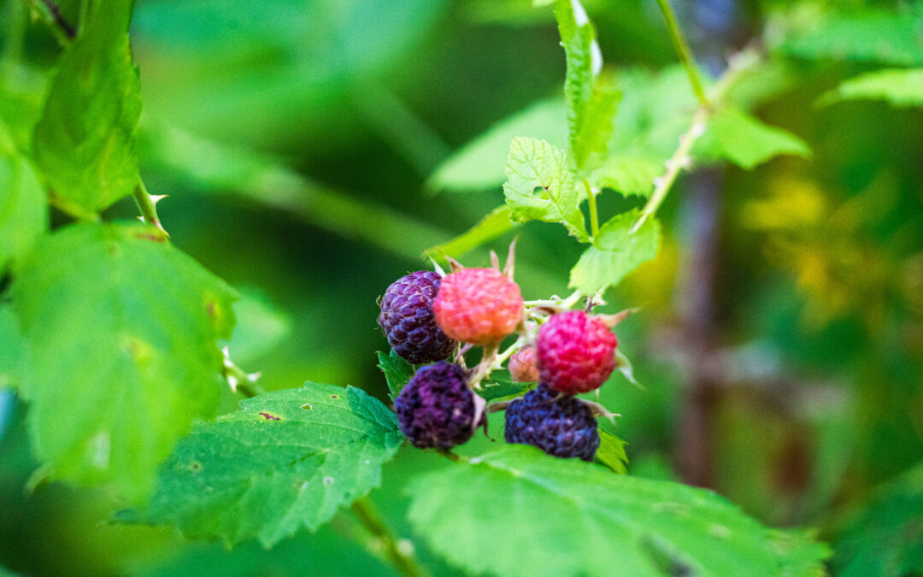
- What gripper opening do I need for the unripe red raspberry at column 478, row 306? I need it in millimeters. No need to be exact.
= 12
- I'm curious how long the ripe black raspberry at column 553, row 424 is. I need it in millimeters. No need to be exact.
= 13
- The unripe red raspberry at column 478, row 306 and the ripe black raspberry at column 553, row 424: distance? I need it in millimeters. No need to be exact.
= 18
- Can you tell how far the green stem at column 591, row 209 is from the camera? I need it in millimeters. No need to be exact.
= 138
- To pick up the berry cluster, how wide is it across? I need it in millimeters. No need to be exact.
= 31
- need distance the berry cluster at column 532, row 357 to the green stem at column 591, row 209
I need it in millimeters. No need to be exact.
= 24
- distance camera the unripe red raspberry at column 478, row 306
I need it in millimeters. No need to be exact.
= 124
